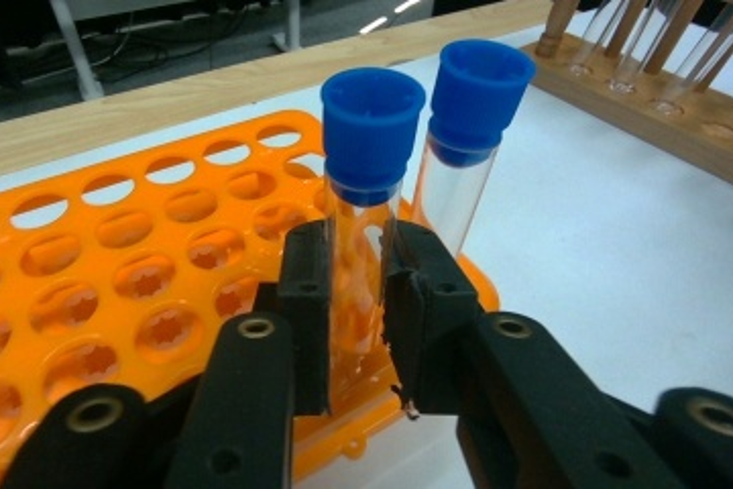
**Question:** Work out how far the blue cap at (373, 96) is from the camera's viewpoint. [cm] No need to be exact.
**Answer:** 6

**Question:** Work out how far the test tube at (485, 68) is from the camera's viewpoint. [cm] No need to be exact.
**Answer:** 8

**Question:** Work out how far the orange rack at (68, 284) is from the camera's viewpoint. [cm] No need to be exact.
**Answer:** 13

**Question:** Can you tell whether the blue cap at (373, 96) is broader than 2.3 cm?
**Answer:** no

